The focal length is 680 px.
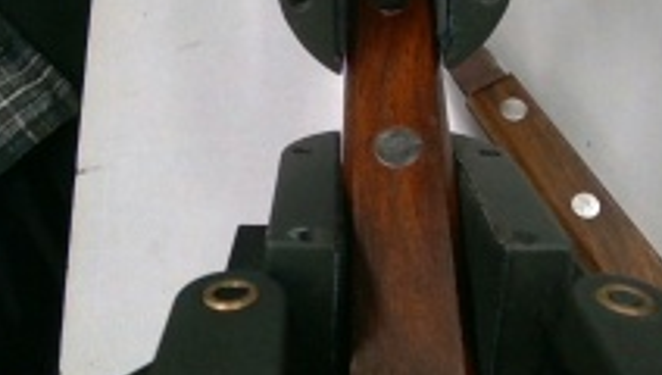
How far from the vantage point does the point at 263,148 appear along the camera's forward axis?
0.177m

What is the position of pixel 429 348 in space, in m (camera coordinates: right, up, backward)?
(0.009, -0.015, -0.066)

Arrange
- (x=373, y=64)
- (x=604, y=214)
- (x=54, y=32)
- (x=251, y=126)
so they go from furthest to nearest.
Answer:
1. (x=54, y=32)
2. (x=251, y=126)
3. (x=604, y=214)
4. (x=373, y=64)

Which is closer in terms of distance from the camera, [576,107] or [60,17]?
[576,107]

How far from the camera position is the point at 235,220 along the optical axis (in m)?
0.171

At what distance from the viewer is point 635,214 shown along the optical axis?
0.533 feet

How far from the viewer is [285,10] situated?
87 mm

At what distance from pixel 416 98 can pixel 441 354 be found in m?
0.033

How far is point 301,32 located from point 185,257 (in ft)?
0.311

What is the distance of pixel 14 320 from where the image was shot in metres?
0.263

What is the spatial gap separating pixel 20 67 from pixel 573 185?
21.1 centimetres

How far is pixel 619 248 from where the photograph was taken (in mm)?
150

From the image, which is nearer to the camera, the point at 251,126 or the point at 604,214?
the point at 604,214

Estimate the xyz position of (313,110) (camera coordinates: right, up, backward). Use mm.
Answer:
(-5, 20, -179)

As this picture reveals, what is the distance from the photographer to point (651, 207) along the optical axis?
0.163m

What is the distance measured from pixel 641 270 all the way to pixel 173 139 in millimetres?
118

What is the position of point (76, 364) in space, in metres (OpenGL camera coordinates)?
(-0.061, -0.042, -0.164)

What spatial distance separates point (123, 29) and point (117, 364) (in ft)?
0.306

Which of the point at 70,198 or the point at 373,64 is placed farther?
the point at 70,198

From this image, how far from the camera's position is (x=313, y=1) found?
86 millimetres

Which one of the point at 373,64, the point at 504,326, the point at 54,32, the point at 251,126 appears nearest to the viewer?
the point at 504,326

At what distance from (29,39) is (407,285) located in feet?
0.803

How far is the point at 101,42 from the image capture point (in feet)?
0.633
